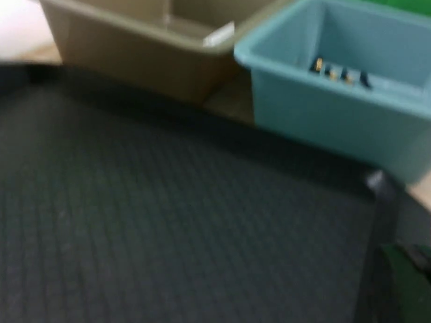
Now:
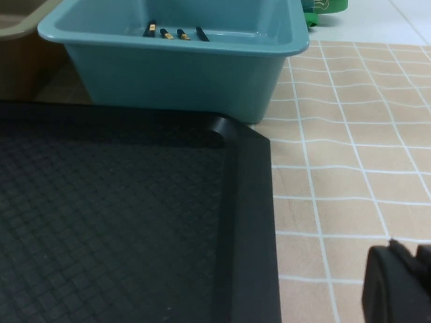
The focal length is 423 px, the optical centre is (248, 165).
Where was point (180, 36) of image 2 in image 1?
[345, 76]
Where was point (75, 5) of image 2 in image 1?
[268, 30]
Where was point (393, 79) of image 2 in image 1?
out of view
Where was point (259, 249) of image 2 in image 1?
out of view
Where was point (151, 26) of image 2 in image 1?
[319, 61]
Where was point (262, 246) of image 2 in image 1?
out of view
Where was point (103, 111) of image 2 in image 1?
[264, 133]
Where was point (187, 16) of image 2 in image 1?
[354, 58]
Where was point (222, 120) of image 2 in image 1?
[379, 174]
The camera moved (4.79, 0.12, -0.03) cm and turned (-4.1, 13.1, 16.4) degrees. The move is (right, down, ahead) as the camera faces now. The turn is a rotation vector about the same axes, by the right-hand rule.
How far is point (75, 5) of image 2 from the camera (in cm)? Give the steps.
In image 1: (268, 30)
Lens distortion: small
Without the rotation = (268, 30) rotated by (4.1, -13.1, -16.4) degrees = (125, 6)
Parallax in x = 125 − 75 = 50 px
Pixels from centre = 125 − 248 = -123 px
Depth = (focal length × move right − pixels from centre × move ahead) / parallax = (423 × 4.79 − (-123) × (-0.03)) / 50 = (2026.17 − 3.69) / 50 = 2022.48 / 50 = 40.4 cm
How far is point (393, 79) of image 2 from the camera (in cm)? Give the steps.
In image 1: out of view, so can't triangulate
Estimated depth ≈ 54.4 cm
